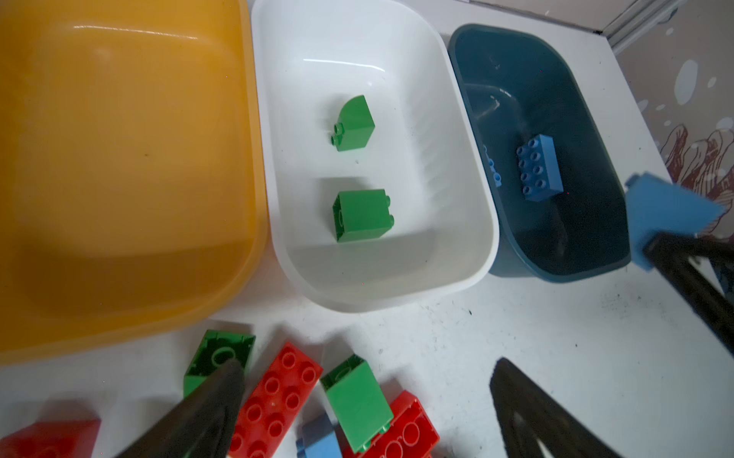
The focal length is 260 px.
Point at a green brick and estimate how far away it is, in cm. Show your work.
Location: (355, 396)
Opposite edges: (335, 414), (381, 392)
Size in the image = √((381 − 335)² + (414 − 392)²) = 51 px
Physical size ≈ 3.2 cm
Depth = focal length × physical size / size in the image = 260 × 3.2 / 51 = 16.3 cm
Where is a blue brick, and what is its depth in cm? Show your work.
Location: (536, 155)
Opposite edges: (531, 139), (544, 199)
Size in the image = √((544 − 531)² + (199 − 139)²) = 61 px
Physical size ≈ 6.7 cm
Depth = focal length × physical size / size in the image = 260 × 6.7 / 61 = 28.6 cm
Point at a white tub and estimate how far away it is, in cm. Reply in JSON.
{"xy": [335, 50], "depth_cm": 25.7}
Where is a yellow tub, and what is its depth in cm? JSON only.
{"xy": [133, 210], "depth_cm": 18.2}
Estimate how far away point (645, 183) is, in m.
0.17
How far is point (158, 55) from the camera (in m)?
0.22
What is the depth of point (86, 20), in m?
0.20
